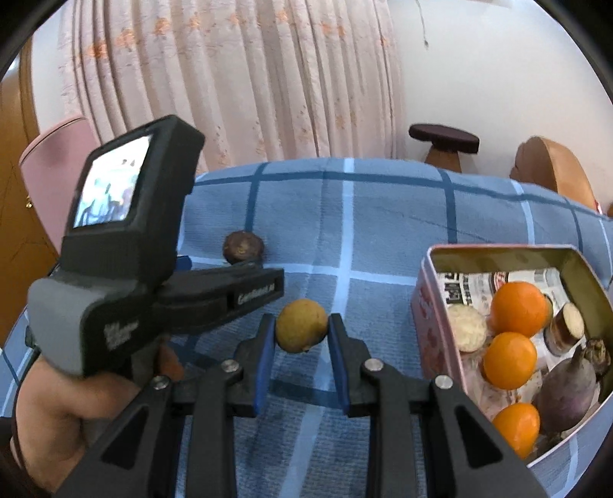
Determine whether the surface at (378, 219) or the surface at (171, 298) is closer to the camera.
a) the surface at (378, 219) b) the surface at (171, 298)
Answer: b
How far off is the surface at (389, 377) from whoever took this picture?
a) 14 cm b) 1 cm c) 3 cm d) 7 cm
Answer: d
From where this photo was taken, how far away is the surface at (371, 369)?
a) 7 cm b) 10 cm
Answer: a
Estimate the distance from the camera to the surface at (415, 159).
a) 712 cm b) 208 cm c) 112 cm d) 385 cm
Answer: b
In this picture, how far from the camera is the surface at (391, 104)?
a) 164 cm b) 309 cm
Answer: a
